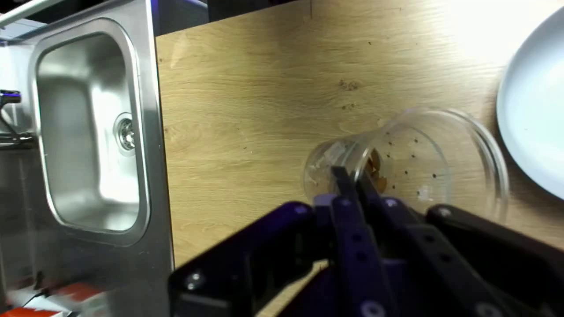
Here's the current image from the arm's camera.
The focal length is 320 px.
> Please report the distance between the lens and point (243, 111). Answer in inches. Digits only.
19.1
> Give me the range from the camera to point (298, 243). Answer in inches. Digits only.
4.8
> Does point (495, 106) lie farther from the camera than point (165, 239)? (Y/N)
N
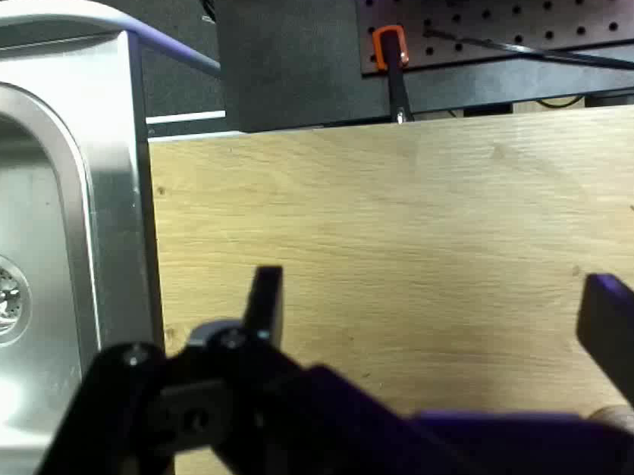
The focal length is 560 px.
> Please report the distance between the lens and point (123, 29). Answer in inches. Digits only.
18.9
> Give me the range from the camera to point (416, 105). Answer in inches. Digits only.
21.4
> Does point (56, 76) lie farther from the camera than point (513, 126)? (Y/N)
Y
